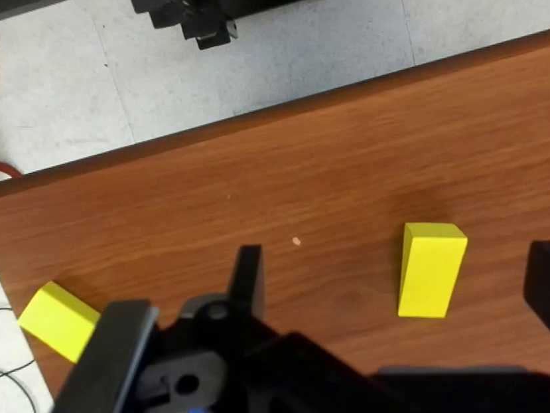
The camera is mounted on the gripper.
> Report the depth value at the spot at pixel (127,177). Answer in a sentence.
It's 30.0 cm away.
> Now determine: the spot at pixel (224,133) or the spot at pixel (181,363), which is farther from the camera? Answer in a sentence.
The spot at pixel (224,133) sits farther back.
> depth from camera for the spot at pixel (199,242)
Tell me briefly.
Approximately 30.5 cm.
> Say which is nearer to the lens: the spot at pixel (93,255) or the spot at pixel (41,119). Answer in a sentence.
The spot at pixel (93,255) is nearer the lens.
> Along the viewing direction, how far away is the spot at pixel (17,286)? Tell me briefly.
Maybe 32.7 cm.
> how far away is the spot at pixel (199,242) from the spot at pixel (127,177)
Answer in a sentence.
It's about 5.7 cm.
